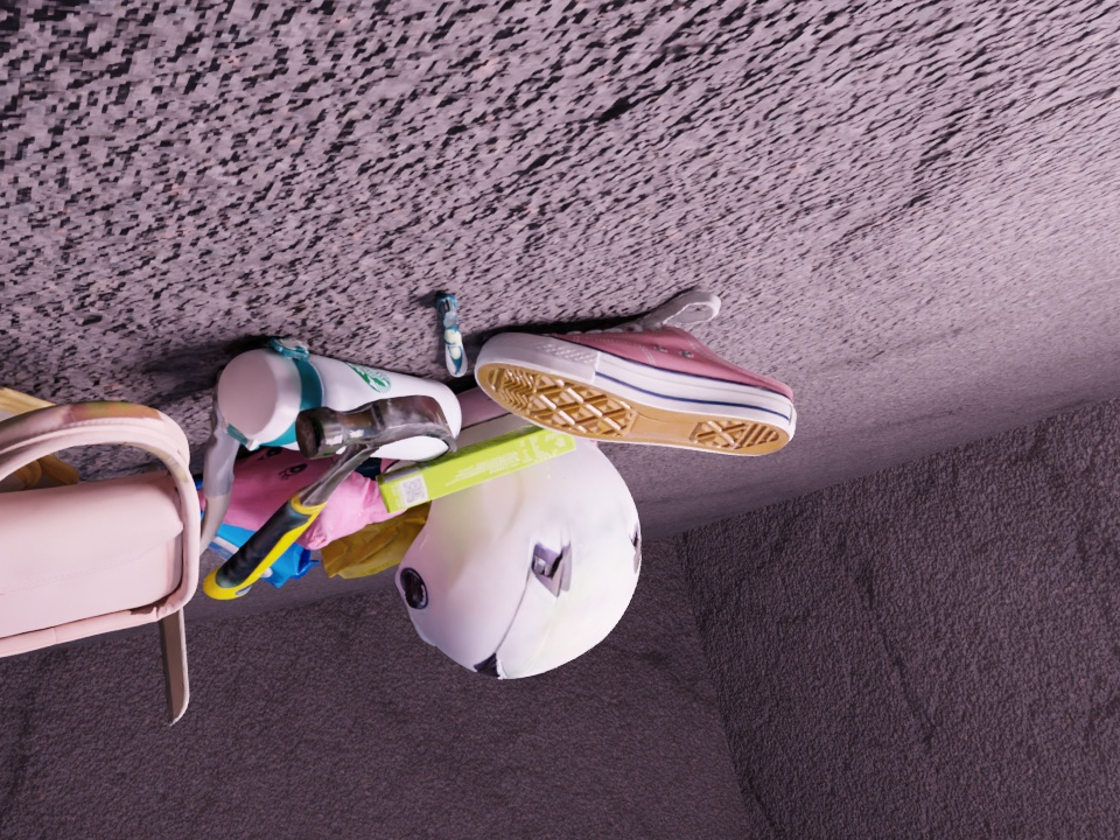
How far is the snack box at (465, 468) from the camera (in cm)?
86.5
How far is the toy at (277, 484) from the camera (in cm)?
93.3
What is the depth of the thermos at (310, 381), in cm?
75.1
